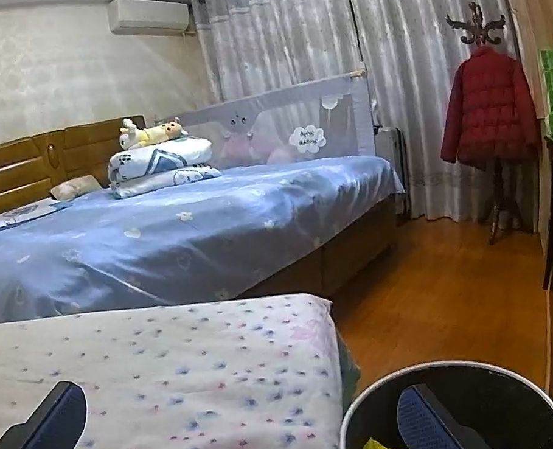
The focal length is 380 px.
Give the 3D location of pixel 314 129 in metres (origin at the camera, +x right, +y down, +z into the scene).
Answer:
(0.227, -0.561, 2.168)

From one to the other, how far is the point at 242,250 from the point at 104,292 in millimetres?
403

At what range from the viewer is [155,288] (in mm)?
762

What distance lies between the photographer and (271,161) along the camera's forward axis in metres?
2.409

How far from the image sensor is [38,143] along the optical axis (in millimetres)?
2325

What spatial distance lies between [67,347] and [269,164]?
6.812ft

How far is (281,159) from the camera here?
235.4 cm

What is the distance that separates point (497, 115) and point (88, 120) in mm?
2904

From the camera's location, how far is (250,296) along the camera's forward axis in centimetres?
103.3

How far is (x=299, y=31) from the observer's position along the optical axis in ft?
9.117

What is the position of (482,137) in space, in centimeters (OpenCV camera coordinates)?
(118.5, -53.0, 189.1)

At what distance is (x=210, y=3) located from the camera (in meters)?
3.167

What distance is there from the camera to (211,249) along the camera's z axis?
2.949ft

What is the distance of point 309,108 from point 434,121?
89.9cm

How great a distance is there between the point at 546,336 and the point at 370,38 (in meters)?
2.241

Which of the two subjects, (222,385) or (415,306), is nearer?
(222,385)

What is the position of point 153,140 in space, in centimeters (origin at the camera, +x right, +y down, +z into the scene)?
(-68.6, -49.2, 203.0)

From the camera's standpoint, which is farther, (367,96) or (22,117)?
(22,117)

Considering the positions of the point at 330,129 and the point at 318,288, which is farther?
the point at 330,129

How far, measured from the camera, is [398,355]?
109.6 centimetres

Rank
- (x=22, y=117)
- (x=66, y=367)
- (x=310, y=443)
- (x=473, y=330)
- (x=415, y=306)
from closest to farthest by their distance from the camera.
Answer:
(x=310, y=443)
(x=66, y=367)
(x=473, y=330)
(x=415, y=306)
(x=22, y=117)

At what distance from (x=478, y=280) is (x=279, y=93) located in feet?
5.091

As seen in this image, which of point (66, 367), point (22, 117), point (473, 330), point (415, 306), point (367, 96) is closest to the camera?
point (66, 367)
